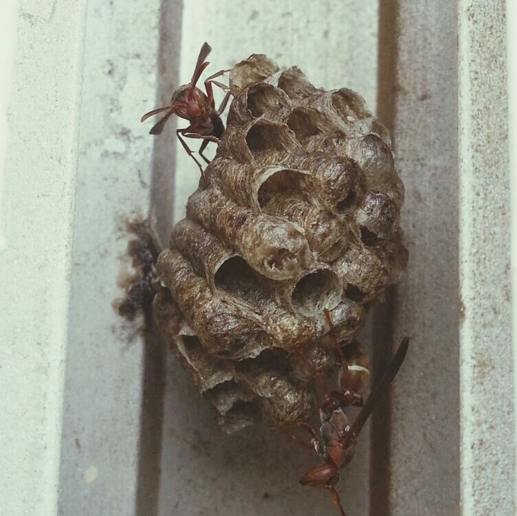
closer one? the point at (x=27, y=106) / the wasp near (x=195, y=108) the point at (x=27, y=106)
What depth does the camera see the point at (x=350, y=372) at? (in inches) approx. 5.7 inches
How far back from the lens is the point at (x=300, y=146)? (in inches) approx. 5.6 inches
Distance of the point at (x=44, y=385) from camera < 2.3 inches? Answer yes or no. no
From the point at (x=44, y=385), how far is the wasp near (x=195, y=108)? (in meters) approx. 0.046 meters
